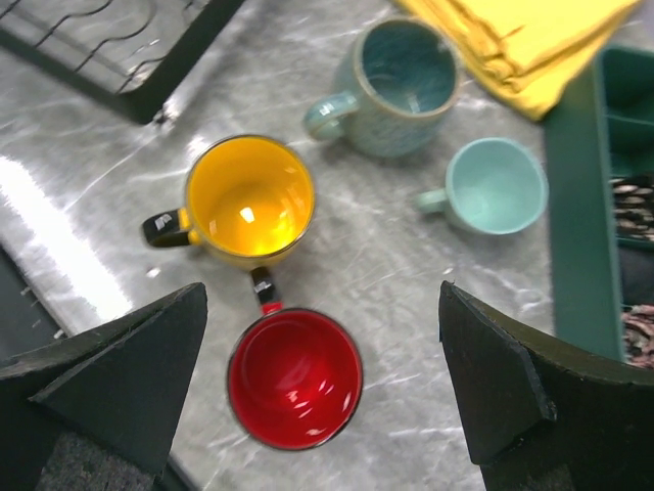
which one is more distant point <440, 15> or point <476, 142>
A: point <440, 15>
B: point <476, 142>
A: point <440, 15>
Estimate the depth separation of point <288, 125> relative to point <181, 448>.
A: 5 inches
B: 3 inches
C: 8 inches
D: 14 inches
B: 3 inches
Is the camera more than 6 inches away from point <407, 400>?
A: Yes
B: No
A: Yes
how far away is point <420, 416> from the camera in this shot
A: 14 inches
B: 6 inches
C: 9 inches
A: 14 inches
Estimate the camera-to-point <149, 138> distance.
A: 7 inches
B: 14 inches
B: 14 inches
